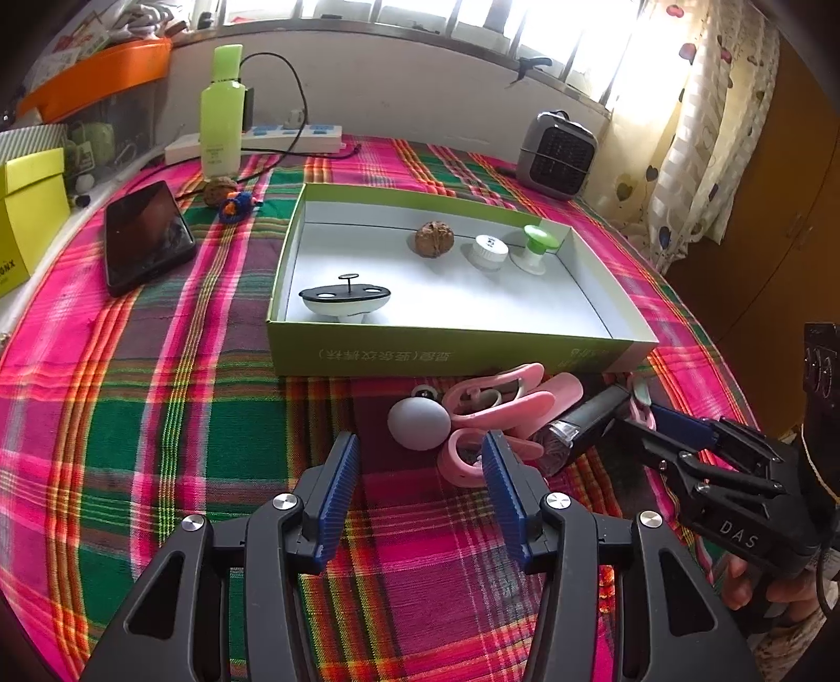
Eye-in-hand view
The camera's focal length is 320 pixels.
(1) If the picture were mirrored vertically, on which side of the green bottle @ (229, 155) would the walnut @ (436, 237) show up, left or right?
Solution: Right.
(2) Which way, right or left in the camera view, would the walnut need to slide to close the horizontal gap with the green bottle @ (229, 155)?
Solution: Left.
